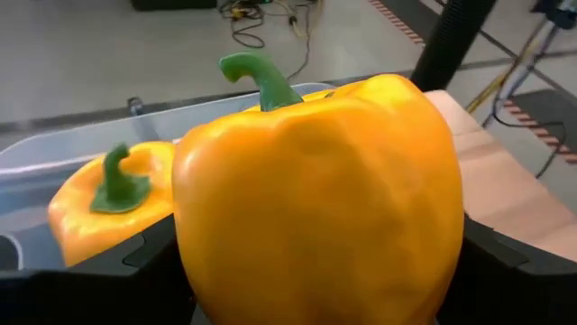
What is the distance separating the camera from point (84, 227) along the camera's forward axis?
0.13 m

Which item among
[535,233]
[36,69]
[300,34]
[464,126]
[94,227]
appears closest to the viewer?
[94,227]

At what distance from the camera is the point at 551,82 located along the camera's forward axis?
212.0cm

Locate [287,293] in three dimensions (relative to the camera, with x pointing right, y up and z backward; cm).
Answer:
(0.0, -2.9, -6.5)

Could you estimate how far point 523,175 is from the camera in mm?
282

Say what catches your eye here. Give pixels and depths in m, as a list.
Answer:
- yellow bell pepper [315, 208]: 0.061 m

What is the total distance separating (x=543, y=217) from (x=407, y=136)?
0.902 feet

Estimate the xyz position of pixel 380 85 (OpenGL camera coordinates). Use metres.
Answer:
(0.022, 0.018, -0.069)

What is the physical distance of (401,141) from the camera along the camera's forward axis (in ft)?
0.20

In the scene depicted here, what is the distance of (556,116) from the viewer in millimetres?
1920

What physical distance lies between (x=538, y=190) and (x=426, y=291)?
0.29 meters

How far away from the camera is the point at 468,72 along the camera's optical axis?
2.12m

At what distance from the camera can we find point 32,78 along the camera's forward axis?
5.338ft

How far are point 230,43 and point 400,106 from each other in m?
2.21

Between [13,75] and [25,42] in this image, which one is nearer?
[13,75]

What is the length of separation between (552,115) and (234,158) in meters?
2.57

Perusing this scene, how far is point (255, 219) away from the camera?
0.06 m

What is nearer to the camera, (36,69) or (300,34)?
(36,69)
